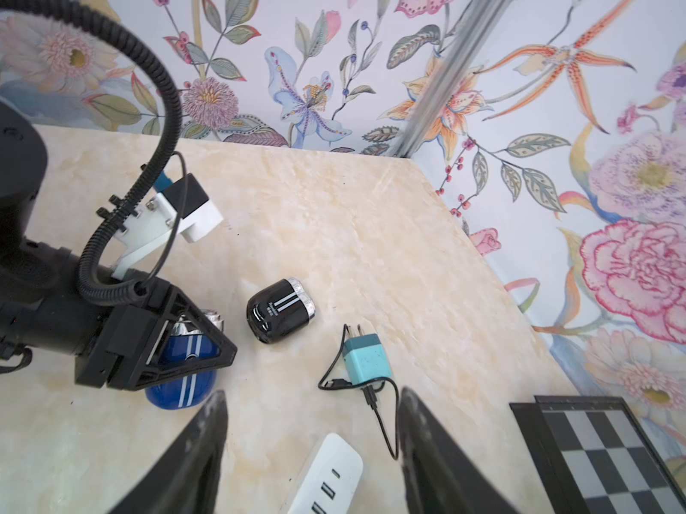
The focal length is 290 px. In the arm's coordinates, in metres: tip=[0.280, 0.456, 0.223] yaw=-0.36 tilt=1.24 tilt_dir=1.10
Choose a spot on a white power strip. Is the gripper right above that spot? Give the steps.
White power strip: pixel (332, 473)
Where the gripper would land: (236, 485)
Offset right in the picture ~ 0.075 m
Offset up in the picture ~ 0.008 m
Picture right, in the arm's axes = (cos(yaw), sin(yaw)) = (cos(-0.36), sin(-0.36)) = (0.936, -0.352)
Picture up, in the arm's axes = (-sin(yaw), cos(yaw)) = (0.352, 0.936)
Move = offset right * picture right + offset up * picture up = 0.075 * (0.936, -0.352) + 0.008 * (0.352, 0.936) = (0.073, -0.019) m
Target = tip + move = (0.280, 0.456) + (0.073, -0.019) = (0.353, 0.437) m
Length of the move = sqrt(0.073**2 + (-0.019)**2) = 0.075 m
Lined up (within 0.02 m)? 0.075 >= 0.02, so no
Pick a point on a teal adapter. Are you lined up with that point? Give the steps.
Teal adapter: pixel (363, 352)
Where the gripper would land: (236, 485)
Offset right in the picture ~ 0.112 m
Offset up in the picture ~ 0.109 m
Picture right, in the arm's axes = (cos(yaw), sin(yaw)) = (cos(-0.36), sin(-0.36)) = (0.936, -0.352)
Picture up, in the arm's axes = (-sin(yaw), cos(yaw)) = (0.352, 0.936)
Move = offset right * picture right + offset up * picture up = 0.112 * (0.936, -0.352) + 0.109 * (0.352, 0.936) = (0.143, 0.063) m
Target = tip + move = (0.280, 0.456) + (0.143, 0.063) = (0.423, 0.519) m
Length of the move = sqrt(0.143**2 + 0.063**2) = 0.156 m
Lined up (within 0.02 m)? 0.156 >= 0.02, so no
